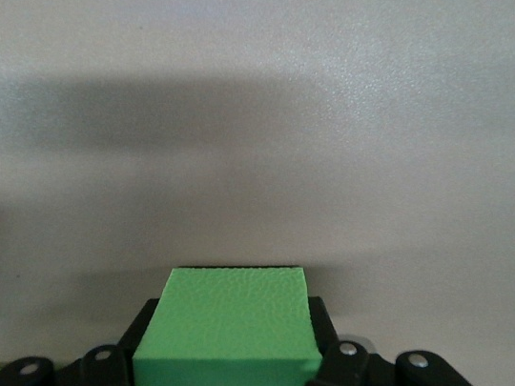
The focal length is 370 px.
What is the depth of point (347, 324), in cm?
18.1
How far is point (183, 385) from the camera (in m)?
0.113
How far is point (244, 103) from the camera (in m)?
0.158
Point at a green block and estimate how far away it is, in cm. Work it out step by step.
Location: (229, 338)
Edge pixels: (143, 336), (313, 336)
Size in the image = 313 - 143 = 170 px
Physical size ≈ 5.6 cm
Distance from the camera = focal length · physical size / size in the image = 370 · 5.6 / 170 = 12.2 cm
